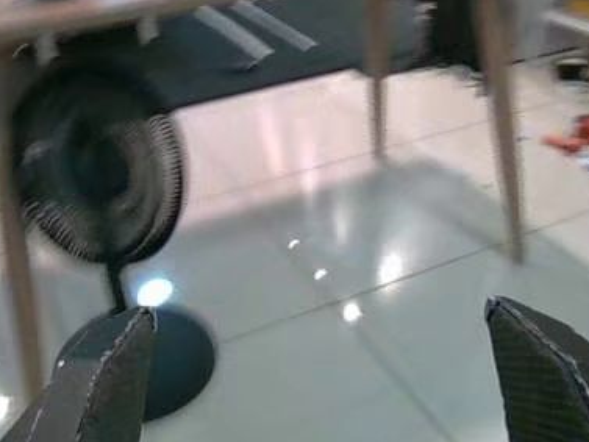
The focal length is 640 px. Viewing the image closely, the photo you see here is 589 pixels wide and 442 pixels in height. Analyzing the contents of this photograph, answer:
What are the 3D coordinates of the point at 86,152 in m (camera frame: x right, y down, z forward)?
(-0.292, -0.097, 0.887)

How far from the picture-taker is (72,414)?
76mm

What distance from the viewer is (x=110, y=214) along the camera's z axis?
0.917 m

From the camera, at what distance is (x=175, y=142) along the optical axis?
3.207 feet

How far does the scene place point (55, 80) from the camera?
2.801ft

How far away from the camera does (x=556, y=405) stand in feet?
0.278

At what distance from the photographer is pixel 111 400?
0.085 m

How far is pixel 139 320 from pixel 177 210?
0.900 meters

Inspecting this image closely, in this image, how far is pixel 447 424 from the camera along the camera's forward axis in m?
1.022

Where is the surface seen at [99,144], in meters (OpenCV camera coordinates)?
(-0.277, -0.109, 0.897)

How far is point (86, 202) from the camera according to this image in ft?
2.929

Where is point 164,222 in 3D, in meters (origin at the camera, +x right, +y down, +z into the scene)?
(-0.199, 0.002, 0.974)

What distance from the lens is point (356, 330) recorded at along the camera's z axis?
121.5 cm
